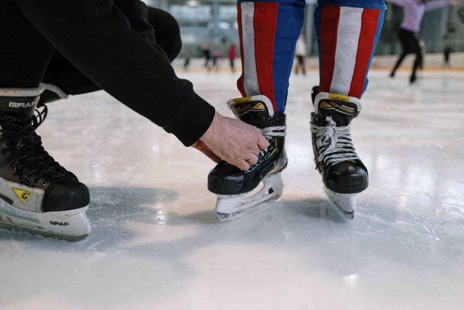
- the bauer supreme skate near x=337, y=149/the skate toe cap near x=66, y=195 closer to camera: skate toe cap
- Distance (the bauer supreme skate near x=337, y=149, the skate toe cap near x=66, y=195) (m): 0.5
